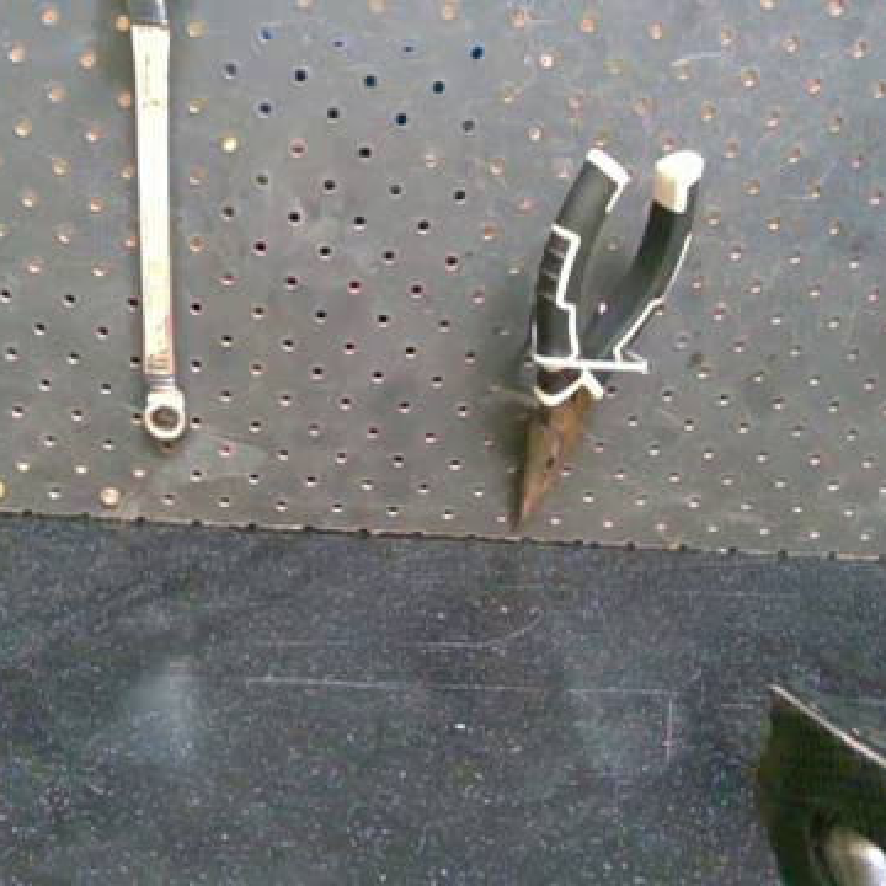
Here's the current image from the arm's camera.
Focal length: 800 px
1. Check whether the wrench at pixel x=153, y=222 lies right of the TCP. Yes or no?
no
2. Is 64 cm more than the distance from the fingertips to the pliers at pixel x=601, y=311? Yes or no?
yes
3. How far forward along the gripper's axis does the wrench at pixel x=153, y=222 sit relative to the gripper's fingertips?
~24.4 cm
